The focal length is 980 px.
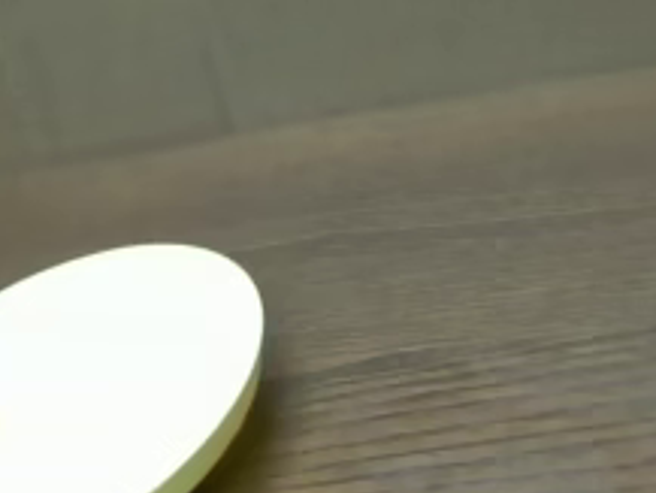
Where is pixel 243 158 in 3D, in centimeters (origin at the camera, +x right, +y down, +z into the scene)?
(-5.4, -5.6, 61.6)

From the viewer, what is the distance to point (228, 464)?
38.2 centimetres

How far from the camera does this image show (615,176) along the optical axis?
1.651 ft

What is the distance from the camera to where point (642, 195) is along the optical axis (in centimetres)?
48.4

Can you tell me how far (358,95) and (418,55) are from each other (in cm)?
4.7

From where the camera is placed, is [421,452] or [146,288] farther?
[146,288]

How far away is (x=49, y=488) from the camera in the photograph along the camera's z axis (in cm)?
38.0

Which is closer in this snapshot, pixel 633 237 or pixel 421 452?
pixel 421 452

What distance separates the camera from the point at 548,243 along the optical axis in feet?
1.52

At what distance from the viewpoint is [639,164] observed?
20.08 inches

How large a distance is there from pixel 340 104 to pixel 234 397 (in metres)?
0.32

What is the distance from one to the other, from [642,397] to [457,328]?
0.09 m

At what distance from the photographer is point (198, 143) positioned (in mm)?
656

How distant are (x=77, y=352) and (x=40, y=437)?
0.158ft

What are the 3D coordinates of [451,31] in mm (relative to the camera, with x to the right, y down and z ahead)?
(77, -134, 604)

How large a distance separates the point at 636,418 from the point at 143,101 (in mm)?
405

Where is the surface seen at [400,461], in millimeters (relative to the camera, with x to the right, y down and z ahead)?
(26, 77, 366)

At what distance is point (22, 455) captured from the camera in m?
0.40

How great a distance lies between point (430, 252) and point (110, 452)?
0.590ft

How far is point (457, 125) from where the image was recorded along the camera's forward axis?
0.59 metres
